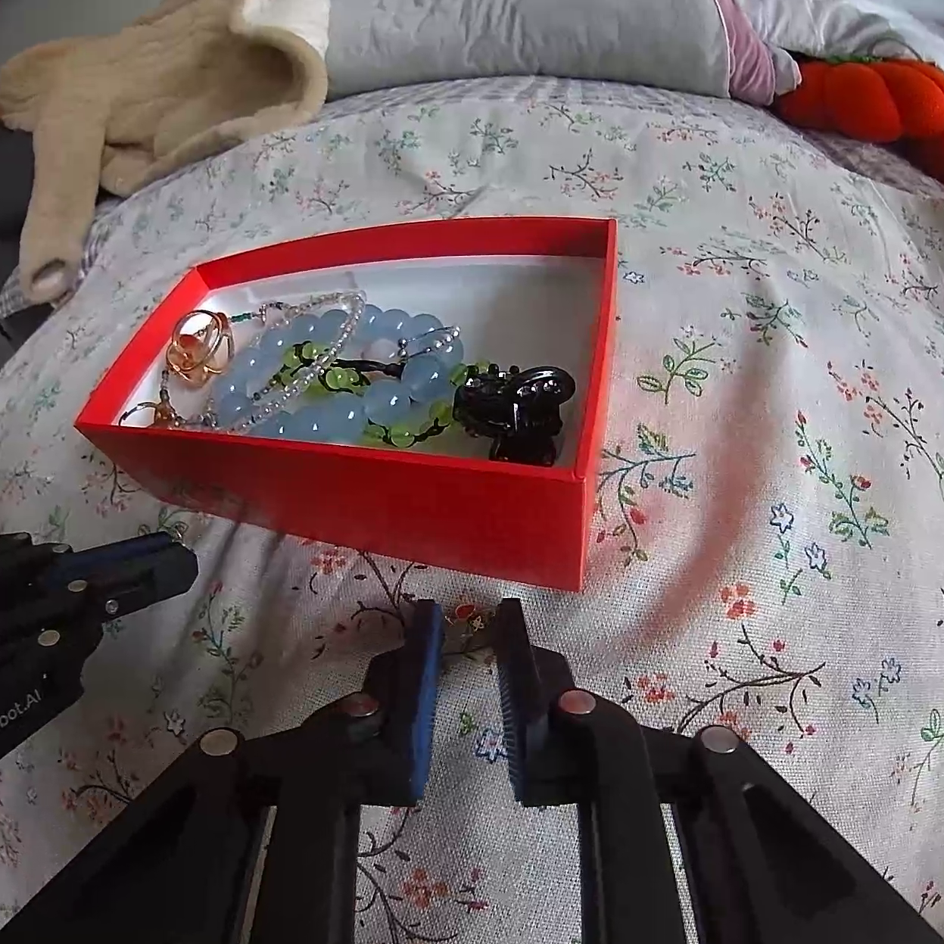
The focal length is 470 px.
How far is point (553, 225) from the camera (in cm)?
12.1
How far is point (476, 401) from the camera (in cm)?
9.5
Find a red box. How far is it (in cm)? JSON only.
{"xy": [474, 515], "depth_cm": 9.5}
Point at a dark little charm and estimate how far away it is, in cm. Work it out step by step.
Location: (512, 406)
Edges: (453, 405), (560, 417)
Size in the image = √((560 - 453)² + (417 - 405)²) = 108 px
Physical size ≈ 2.3 cm
Distance from the camera = focal length × physical size / size in the image = 470 × 2.3 / 108 = 10.0 cm
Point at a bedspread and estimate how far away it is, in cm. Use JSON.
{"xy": [839, 560], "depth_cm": 11.0}
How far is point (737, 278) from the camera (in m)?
0.180
